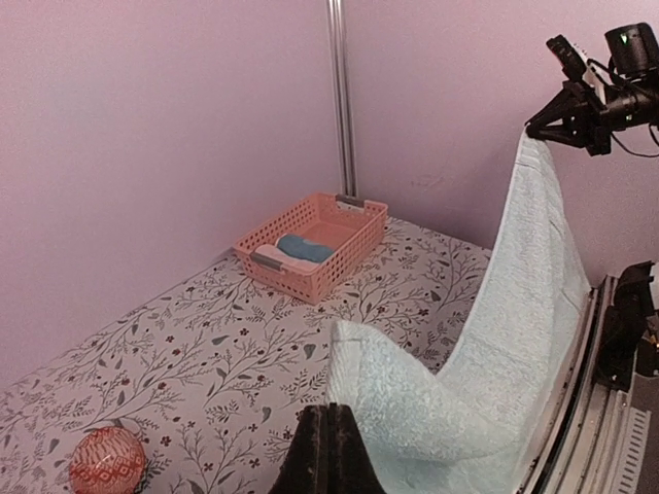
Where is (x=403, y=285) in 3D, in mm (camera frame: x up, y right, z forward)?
(-83, 147, 658)

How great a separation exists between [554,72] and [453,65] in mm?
220

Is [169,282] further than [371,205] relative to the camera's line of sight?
No

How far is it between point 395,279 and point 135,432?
1.752ft

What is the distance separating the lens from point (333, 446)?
72mm

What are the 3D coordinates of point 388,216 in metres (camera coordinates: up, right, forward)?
(0.066, 0.163, 0.904)

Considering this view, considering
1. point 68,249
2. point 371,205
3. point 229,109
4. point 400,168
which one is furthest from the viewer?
point 400,168

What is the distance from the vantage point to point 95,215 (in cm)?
54.3

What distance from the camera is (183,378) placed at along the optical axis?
1.645 feet

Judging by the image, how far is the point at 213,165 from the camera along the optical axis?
70.0 centimetres

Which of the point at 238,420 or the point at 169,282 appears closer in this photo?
the point at 238,420

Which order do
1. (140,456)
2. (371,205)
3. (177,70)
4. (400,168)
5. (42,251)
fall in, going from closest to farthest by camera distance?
(140,456) < (42,251) < (177,70) < (371,205) < (400,168)

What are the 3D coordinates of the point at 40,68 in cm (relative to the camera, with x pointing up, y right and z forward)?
(27.9, -45.8, 38.5)

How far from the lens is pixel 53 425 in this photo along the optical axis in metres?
0.401

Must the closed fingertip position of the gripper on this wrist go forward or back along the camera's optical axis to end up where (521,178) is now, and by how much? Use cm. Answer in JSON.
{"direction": "forward", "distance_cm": 27.1}

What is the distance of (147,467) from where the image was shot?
1.187 feet

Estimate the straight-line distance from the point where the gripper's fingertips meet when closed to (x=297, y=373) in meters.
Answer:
0.435

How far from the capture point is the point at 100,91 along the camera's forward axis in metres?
0.478

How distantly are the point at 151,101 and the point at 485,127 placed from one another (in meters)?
0.673

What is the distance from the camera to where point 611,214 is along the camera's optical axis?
548mm

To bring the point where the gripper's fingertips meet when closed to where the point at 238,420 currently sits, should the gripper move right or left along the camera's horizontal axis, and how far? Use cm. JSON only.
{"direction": "left", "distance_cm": 12.2}

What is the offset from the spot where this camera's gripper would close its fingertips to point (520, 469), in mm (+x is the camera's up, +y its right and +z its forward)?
(-227, 237, 228)

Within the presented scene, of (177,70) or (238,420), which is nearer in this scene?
(238,420)

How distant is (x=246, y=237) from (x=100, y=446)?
48.2 centimetres

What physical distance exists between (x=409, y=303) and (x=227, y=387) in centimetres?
34.4

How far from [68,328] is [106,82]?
0.466m

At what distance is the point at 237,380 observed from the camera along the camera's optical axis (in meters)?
0.497
